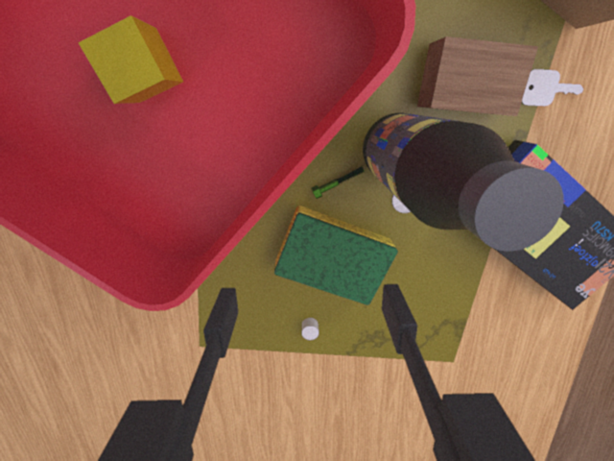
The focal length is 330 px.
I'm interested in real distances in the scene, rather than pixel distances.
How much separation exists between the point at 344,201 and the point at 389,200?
0.120 feet

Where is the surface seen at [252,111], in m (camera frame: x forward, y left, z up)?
(0.247, 0.040, 0.088)

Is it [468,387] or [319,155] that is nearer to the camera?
[319,155]

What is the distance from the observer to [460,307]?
31.8 centimetres

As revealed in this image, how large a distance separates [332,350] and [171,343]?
0.159 meters

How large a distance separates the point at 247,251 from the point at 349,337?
133 mm

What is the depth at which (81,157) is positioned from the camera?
10.10 inches

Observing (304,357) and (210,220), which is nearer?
(210,220)

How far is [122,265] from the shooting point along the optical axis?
24.1cm

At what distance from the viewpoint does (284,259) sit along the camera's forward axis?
10.57 inches

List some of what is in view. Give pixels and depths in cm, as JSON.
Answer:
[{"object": "sponge", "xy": [334, 255], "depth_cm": 26.8}, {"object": "block", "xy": [476, 76], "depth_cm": 21.8}, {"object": "bottle", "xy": [461, 180], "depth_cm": 13.0}, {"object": "box", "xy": [573, 239], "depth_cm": 26.4}, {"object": "bin", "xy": [183, 140], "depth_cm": 25.4}, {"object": "cube", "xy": [131, 60], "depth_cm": 20.1}]

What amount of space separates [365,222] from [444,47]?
136 millimetres

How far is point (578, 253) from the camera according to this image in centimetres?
26.8

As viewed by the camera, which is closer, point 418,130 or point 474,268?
point 418,130

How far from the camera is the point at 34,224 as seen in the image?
0.214 m

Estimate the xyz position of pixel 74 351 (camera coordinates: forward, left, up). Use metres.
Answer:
(0.328, 0.228, -0.118)

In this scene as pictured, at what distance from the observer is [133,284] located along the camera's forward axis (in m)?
0.236

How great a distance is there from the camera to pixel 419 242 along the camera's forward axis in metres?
0.292
